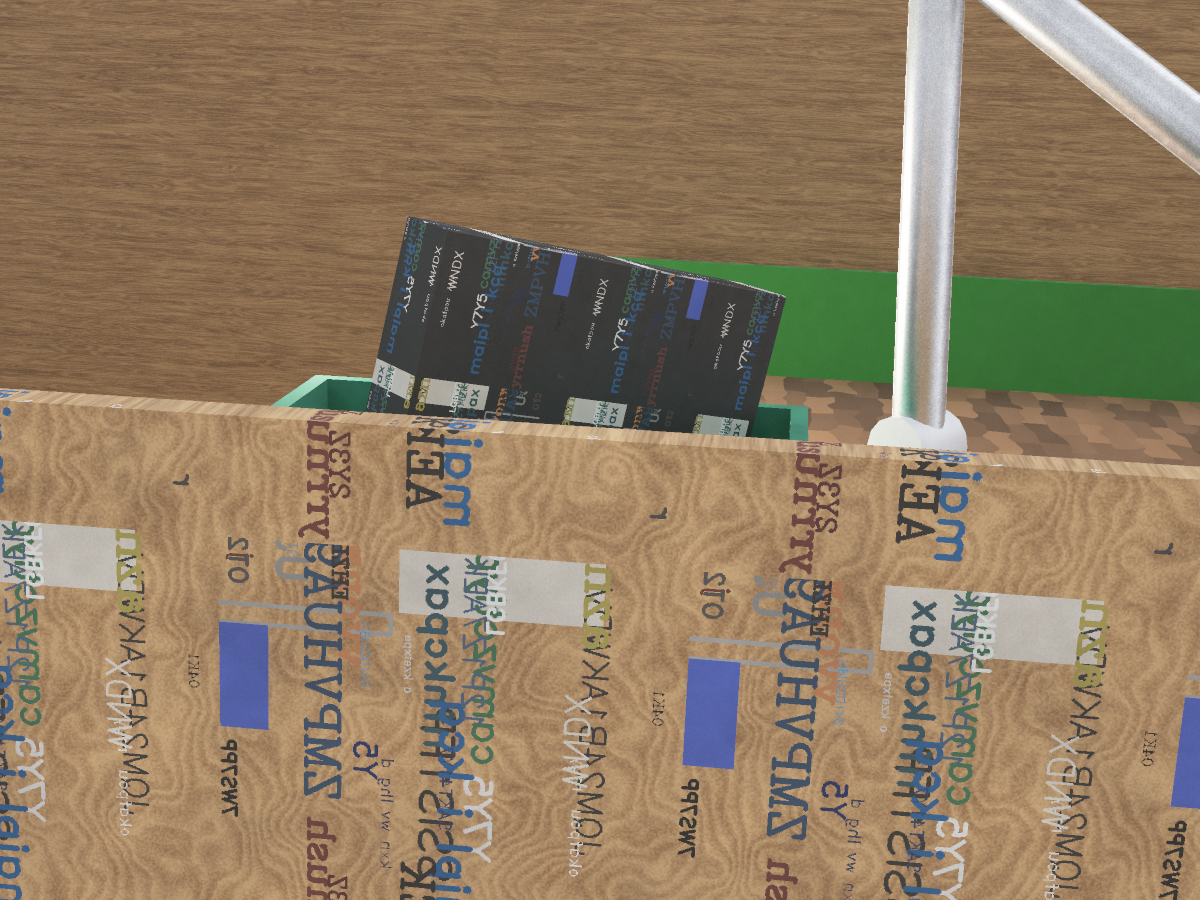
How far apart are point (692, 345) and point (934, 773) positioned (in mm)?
642

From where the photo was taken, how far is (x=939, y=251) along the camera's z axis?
1362 mm

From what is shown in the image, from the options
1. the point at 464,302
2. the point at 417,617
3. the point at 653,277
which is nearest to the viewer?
the point at 417,617

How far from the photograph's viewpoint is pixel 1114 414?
243.5cm

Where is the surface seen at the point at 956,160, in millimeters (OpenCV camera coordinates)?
(286, -232, 1359)

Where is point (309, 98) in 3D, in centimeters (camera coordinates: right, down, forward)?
(-73.6, -89.1, 429.9)

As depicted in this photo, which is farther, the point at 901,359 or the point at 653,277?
the point at 901,359

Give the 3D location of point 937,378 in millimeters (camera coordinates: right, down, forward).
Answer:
(275, -58, 1384)

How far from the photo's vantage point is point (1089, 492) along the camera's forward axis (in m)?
0.599

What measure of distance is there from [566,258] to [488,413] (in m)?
0.118

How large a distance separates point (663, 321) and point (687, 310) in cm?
2.2

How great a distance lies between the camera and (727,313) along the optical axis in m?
1.250

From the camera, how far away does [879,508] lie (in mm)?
609

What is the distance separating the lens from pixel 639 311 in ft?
3.941

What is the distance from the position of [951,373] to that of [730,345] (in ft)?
4.556

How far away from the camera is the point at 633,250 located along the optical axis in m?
4.259

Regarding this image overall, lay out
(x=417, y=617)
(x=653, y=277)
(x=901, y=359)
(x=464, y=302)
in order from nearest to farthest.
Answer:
(x=417, y=617) < (x=464, y=302) < (x=653, y=277) < (x=901, y=359)

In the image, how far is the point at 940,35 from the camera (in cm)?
132.7

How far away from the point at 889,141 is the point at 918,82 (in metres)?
2.833

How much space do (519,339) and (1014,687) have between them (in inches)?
23.21

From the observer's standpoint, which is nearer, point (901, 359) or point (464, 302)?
point (464, 302)

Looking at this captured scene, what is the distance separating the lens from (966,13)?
400.5 centimetres

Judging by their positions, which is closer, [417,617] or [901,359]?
[417,617]
